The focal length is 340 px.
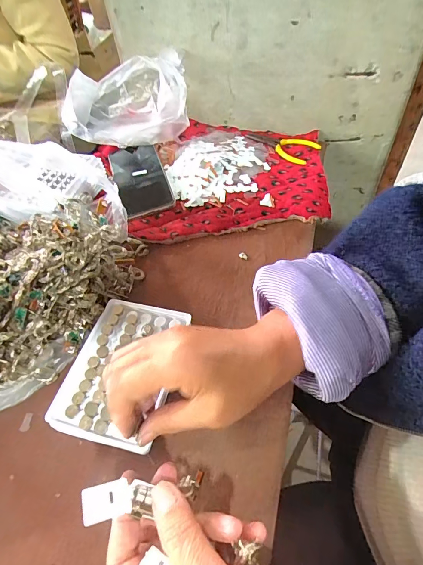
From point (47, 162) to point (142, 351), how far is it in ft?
0.952

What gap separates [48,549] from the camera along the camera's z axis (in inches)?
10.38

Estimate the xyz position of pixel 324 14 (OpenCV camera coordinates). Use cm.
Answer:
(15.4, -36.5, 46.4)

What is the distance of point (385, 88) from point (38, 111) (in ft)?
2.085

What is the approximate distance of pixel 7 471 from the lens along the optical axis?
0.301 m

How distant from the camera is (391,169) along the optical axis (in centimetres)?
102.6

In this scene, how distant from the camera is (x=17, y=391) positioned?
1.085 ft

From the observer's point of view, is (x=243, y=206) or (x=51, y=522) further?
(x=243, y=206)

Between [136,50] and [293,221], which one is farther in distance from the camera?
[136,50]

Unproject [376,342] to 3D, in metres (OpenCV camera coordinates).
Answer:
(0.128, 0.046, 0.263)

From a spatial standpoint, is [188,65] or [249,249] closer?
[249,249]

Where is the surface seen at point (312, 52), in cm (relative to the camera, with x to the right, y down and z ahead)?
(14.6, -33.0, 48.9)

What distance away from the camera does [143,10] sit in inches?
19.55

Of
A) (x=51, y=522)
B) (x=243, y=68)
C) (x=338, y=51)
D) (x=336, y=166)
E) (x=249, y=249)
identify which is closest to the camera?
(x=51, y=522)

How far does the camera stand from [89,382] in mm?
311

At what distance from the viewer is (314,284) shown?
269 millimetres

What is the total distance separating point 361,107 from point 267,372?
47.9 cm

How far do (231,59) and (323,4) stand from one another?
0.455ft

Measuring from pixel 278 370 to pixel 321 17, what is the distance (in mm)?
489

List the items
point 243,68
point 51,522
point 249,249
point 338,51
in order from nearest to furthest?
1. point 51,522
2. point 249,249
3. point 338,51
4. point 243,68

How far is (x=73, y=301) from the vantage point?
14.04 inches

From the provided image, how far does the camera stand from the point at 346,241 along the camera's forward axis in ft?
1.024

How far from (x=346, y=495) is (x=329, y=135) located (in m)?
0.549
